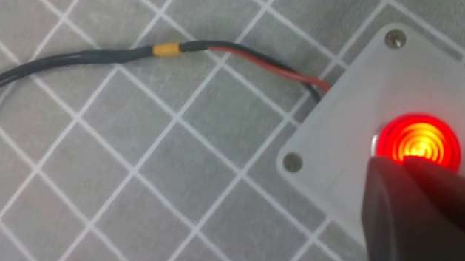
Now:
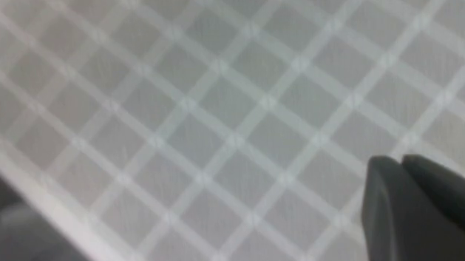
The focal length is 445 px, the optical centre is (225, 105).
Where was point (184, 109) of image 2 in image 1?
out of view
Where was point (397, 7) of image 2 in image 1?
out of view
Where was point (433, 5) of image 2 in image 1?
out of view
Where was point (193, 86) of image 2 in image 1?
out of view
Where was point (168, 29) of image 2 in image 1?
out of view
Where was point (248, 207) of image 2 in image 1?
out of view
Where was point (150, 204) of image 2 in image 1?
out of view
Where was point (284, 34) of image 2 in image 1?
out of view
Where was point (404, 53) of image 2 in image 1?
out of view
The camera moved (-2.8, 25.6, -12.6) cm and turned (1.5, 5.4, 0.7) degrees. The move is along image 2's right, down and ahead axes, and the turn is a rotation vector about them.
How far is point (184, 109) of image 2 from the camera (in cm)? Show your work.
Same point in image 1: out of view, so can't triangulate
Depth ≈ 34.7 cm
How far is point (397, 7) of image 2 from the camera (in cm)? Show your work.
Same point in image 1: out of view, so can't triangulate
Depth ≈ 33.2 cm
